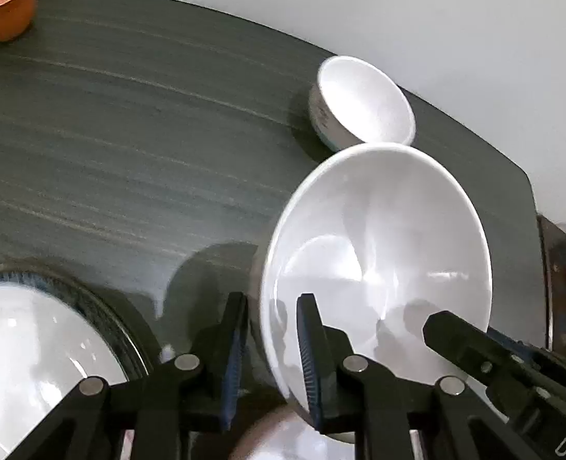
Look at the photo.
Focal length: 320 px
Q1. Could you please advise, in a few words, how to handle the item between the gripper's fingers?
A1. Grip its rim gently.

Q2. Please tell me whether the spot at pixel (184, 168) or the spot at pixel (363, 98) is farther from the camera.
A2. The spot at pixel (363, 98).

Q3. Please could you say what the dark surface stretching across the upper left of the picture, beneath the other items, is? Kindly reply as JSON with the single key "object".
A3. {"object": "table"}

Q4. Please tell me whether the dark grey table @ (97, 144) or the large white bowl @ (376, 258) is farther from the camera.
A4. The dark grey table.

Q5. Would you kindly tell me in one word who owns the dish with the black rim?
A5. Unknown

